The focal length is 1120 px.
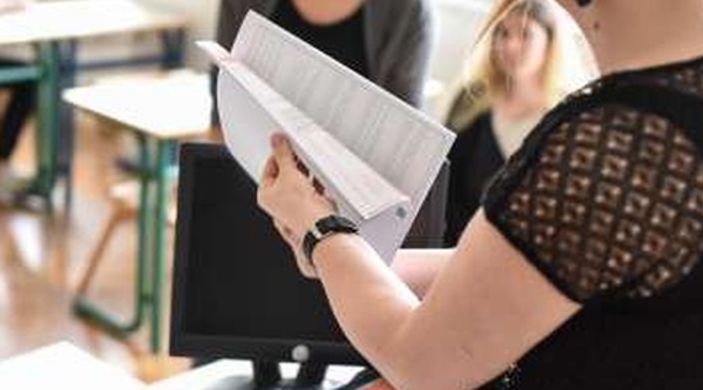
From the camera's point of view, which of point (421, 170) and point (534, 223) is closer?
point (534, 223)

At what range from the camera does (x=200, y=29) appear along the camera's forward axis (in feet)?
17.1

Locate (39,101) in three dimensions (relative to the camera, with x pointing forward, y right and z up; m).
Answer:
(4.64, -1.32, 0.40)

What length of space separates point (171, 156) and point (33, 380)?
1446 millimetres

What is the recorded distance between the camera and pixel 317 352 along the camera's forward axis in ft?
4.89

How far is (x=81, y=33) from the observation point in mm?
4555

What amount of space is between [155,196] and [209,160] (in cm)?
199

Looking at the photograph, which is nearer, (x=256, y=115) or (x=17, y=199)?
(x=256, y=115)

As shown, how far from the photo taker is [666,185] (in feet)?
2.51

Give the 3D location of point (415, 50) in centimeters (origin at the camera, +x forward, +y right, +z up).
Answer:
(241, 14, 31)

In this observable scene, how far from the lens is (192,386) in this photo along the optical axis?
1.55 m

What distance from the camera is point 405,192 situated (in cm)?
99

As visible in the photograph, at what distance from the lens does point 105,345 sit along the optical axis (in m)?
3.43

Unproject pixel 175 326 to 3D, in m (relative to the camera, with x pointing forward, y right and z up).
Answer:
(1.46, -0.23, -0.18)

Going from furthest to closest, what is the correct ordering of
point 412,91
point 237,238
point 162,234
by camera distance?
point 162,234, point 412,91, point 237,238

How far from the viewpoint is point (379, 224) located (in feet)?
3.25

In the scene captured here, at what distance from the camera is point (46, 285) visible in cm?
381

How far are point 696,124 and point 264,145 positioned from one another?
18.1 inches

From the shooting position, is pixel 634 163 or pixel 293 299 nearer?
pixel 634 163

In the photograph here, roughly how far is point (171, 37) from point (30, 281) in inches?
69.5

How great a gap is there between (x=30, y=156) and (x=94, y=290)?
168cm

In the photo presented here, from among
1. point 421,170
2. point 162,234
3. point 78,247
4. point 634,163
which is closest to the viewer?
point 634,163

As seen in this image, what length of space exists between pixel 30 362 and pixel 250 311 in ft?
2.64
